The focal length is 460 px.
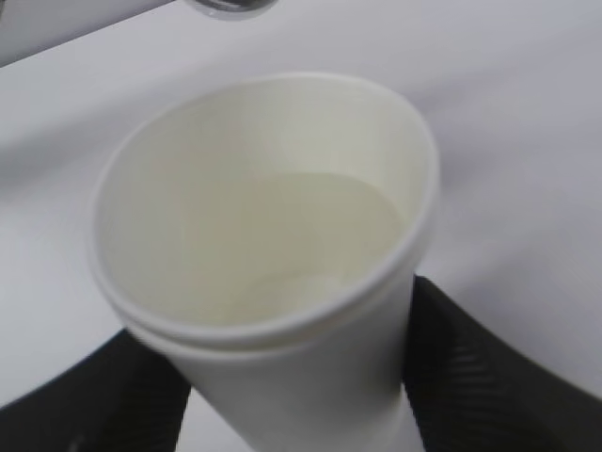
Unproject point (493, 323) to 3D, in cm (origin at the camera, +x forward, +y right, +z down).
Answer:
(20.3, 8.3, 5.0)

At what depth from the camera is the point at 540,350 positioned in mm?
190

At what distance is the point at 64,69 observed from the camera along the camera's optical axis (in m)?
0.552

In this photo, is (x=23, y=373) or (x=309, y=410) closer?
(x=309, y=410)

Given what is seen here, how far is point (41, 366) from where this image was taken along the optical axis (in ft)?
0.803

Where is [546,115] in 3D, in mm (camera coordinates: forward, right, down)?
(287, 150, -58)

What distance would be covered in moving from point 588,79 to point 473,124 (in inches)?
3.20

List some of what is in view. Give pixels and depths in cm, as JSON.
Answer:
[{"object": "cup", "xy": [272, 273], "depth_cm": 14.5}]

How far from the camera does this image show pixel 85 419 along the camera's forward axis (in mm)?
64

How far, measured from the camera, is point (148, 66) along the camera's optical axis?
49.4 centimetres

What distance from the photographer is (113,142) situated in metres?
0.395

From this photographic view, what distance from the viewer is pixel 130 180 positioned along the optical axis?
102 mm

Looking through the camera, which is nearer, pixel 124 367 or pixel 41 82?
pixel 124 367

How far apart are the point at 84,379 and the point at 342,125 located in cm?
7.3

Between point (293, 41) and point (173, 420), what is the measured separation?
0.406 m

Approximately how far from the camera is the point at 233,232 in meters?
0.133

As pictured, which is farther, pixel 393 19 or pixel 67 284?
pixel 393 19
